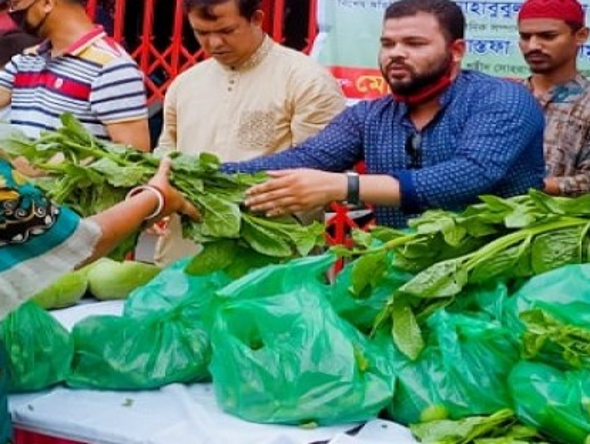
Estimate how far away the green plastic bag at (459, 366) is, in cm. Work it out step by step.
Endpoints: (386, 348), (517, 349)
True span ≈ 20.9 cm
Apparent span = √((517 − 386)² + (349 − 348)²) = 131 px
Focal length ≈ 960 px
Distance from the camera = focal length × true span / apparent span = 960 × 20.9 / 131 = 153.2 cm
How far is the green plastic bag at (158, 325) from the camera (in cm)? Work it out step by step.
Endpoints: (68, 385), (230, 279)
True span ≈ 36.2 cm
Apparent span = √((230 − 68)² + (385 − 279)²) = 194 px
Distance from the camera = focal length × true span / apparent span = 960 × 36.2 / 194 = 179.1 cm
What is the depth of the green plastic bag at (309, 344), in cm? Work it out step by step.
Endpoints: (208, 367), (390, 368)
True span ≈ 29.8 cm
Apparent span = √((390 − 208)² + (368 − 367)²) = 182 px
Distance from the camera = focal length × true span / apparent span = 960 × 29.8 / 182 = 157.2 cm
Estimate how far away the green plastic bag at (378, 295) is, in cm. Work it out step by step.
Endpoints: (395, 267), (351, 324)
True span ≈ 13.1 cm
Apparent span = √((395 − 351)² + (324 − 267)²) = 72 px
Distance from the camera = focal length × true span / apparent span = 960 × 13.1 / 72 = 174.7 cm
